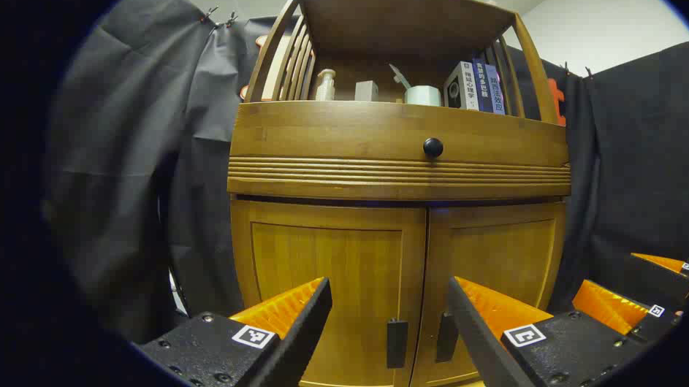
[request] Compute the depth of the cabinet seen at column 399, row 149 in camera coordinates.
[reply] About 278 millimeters
[request] How far from the camera would you say point column 265, row 99 is?
[reply] About 685 millimeters
[request] how far past point column 318, row 255 is point column 241, row 85, depth-wise
[reply] About 385 millimeters
[request] How far is point column 529, row 45 from me, looking through this camera?
[reply] About 300 millimeters
[request] quick q: point column 280, row 163 farther from cam than point column 590, row 193? Return a boolean.
[reply] False
